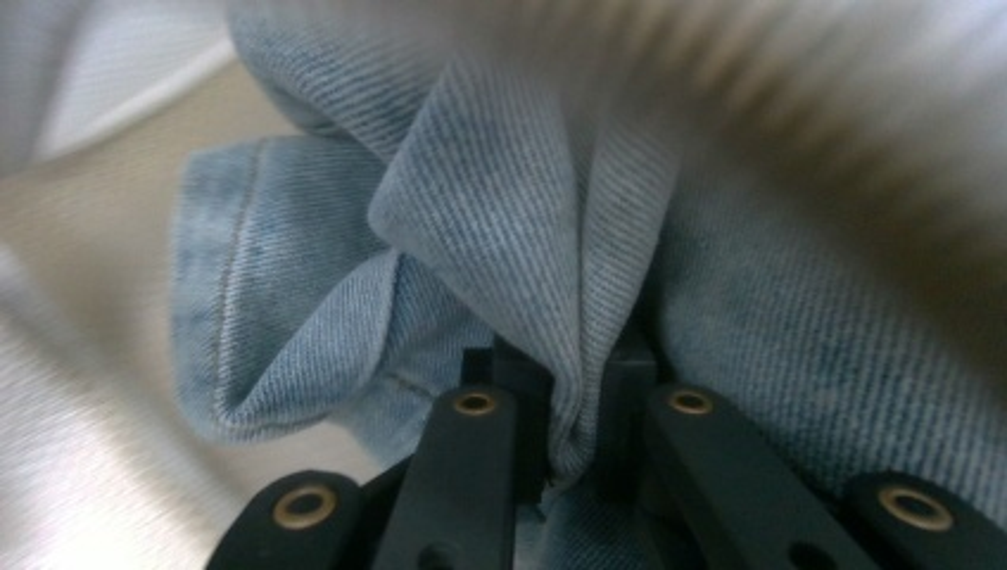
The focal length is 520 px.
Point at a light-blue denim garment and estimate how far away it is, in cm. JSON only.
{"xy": [459, 217], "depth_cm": 7.4}
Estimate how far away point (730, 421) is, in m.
0.065
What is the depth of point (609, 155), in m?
0.076
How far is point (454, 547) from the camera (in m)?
0.048
